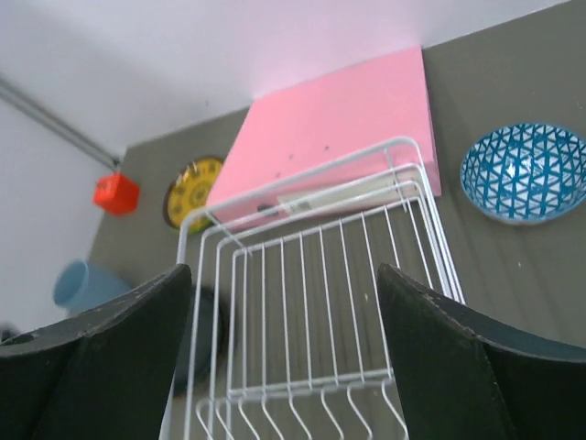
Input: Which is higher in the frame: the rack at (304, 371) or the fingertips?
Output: the fingertips
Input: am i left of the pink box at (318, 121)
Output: yes
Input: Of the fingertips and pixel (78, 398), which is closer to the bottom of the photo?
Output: pixel (78, 398)
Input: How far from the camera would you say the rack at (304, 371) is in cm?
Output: 42.8
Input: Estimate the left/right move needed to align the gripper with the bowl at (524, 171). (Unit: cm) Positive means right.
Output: 26.2
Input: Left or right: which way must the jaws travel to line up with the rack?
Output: right
